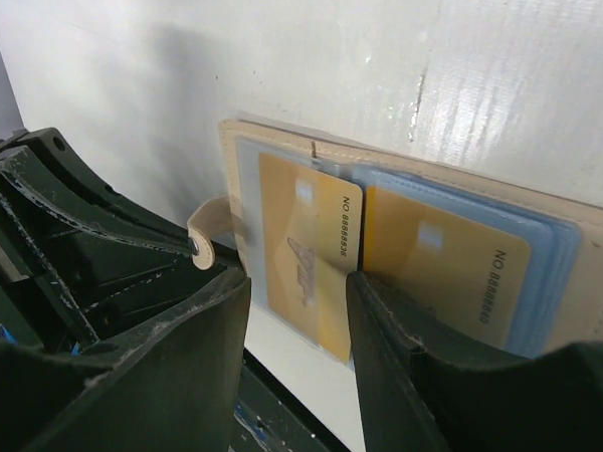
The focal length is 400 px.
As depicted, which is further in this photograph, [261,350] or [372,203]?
[261,350]

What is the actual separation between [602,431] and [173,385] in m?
0.059

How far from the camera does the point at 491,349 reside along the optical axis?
0.243 feet

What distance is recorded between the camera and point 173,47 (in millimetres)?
204

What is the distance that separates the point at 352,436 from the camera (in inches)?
8.21

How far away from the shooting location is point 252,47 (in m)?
0.161

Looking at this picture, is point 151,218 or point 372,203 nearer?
point 372,203

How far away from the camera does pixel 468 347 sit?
2.95 inches

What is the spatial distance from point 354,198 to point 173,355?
0.086 metres

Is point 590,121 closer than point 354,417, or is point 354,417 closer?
point 590,121

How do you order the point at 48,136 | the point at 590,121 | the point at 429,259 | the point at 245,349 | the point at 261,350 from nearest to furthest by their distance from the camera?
the point at 590,121 → the point at 429,259 → the point at 48,136 → the point at 261,350 → the point at 245,349

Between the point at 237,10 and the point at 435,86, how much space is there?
94 millimetres

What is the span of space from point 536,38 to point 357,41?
5.3cm

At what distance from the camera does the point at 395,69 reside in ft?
0.392

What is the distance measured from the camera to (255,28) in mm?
156

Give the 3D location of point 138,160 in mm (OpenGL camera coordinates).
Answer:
(-120, 48, -289)

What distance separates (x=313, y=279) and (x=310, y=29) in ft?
0.324

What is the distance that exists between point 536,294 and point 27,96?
0.566 metres

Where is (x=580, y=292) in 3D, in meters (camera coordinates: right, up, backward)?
(0.072, -0.017, -0.099)

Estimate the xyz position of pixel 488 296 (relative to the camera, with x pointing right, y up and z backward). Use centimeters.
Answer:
(5.5, -2.1, -11.4)

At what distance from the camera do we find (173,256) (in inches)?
7.69

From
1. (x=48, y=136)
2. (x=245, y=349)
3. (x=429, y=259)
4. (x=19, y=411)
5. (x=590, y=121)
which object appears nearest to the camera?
(x=19, y=411)

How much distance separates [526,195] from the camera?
0.104m
